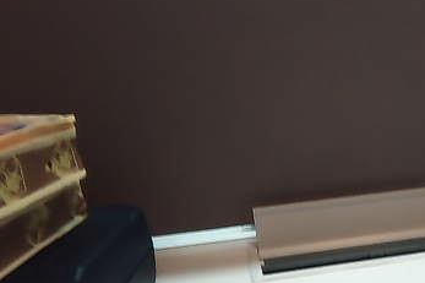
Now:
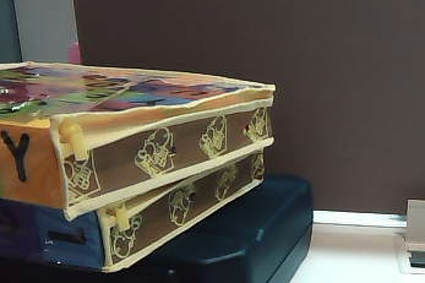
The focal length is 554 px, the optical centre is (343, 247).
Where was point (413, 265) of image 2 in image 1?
[265, 273]
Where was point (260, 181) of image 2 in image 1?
[84, 217]
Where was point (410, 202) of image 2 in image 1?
[256, 210]
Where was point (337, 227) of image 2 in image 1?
[184, 249]
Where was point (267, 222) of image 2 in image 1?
[88, 259]
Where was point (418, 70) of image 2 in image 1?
[235, 80]
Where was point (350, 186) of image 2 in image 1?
[193, 205]
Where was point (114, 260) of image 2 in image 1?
out of view
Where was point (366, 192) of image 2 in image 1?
[211, 209]
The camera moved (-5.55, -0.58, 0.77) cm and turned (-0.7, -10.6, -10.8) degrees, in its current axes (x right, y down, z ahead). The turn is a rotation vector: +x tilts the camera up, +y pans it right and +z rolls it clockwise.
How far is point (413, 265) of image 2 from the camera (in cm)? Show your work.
Match in image 1: (265, 273)
Lens distortion: small
Corrected for the turn = (265, 273) rotated by (0.7, 10.6, 10.8) degrees = (365, 261)
Parallax in x = 365 - 413 = -48 px
Pixels from centre = 365 - 343 = 22 px
Depth = (focal length * move right - pixels from centre * move ahead) / parallax = (554 * (-5.55) - 22 * 0.77) / (-48) = (-3074.7 - 16.94) / (-48) = -3091.64 / (-48) = 64.4 cm
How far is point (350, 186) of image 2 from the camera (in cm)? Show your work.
Match in image 1: (193, 205)
Lens distortion: small
Corrected for the turn = (193, 205) rotated by (0.7, 10.6, 10.8) degrees = (309, 182)
Parallax in x = 309 - 350 = -41 px
Pixels from centre = 309 - 343 = -34 px
Depth = (focal length * move right - pixels from centre * move ahead) / parallax = (554 * (-5.55) - (-34) * 0.77) / (-41) = (-3074.7 - (-26.18)) / (-41) = -3048.52 / (-41) = 74.4 cm
